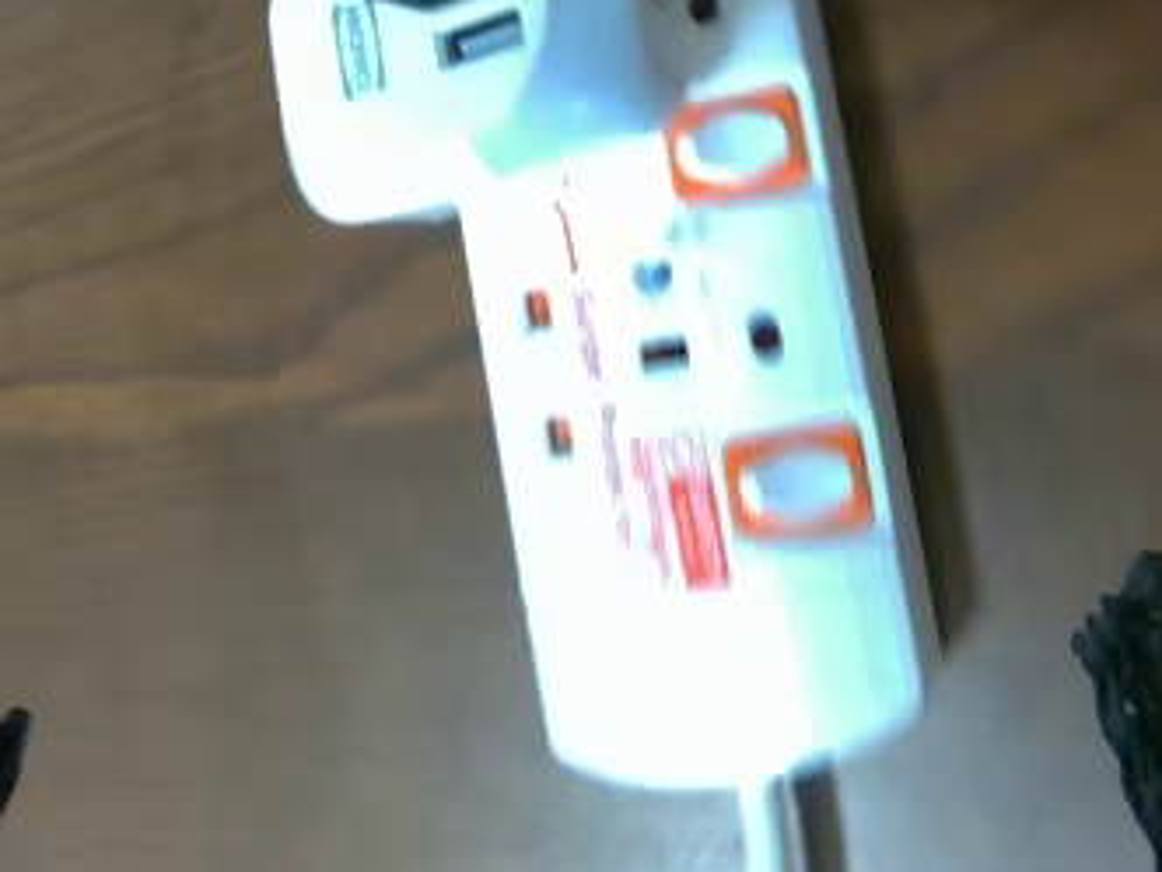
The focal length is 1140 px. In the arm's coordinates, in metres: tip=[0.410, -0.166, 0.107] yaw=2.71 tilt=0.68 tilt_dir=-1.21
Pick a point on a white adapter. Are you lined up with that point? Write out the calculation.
White adapter: at (593, 110)
Where the gripper would land if it went straight down: (798, 521)
Gap right in the image ≈ -0.020 m
Gap up in the image ≈ 0.061 m
Image right, in the arm's axes = (cos(yaw), sin(yaw)) = (cos(2.71), sin(2.71)) = (-0.908, 0.418)
Image up, in the arm's axes = (-sin(yaw), cos(yaw)) = (-0.418, -0.908)
Move = gap right · image right + gap up · image up = -0.020 · (-0.908, 0.418) + 0.061 · (-0.418, -0.908) = (-0.007, -0.064) m
Target = tip + move = (0.410, -0.166) + (-0.007, -0.064) = (0.403, -0.230) m
Distance to move = √((-0.007)² + (-0.064)²) = 0.064 m
Lined up (within 0.02 m)? 0.064 ≥ 0.02, so no
